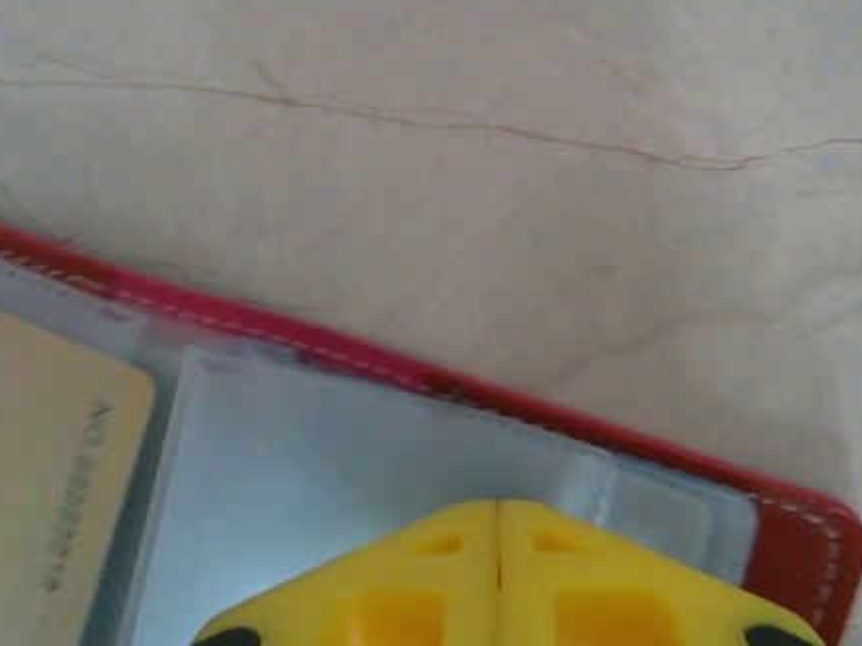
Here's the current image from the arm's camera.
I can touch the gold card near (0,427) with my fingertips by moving 6 cm to the left, 1 cm up and 1 cm forward.
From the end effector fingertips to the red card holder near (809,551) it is 4 cm.
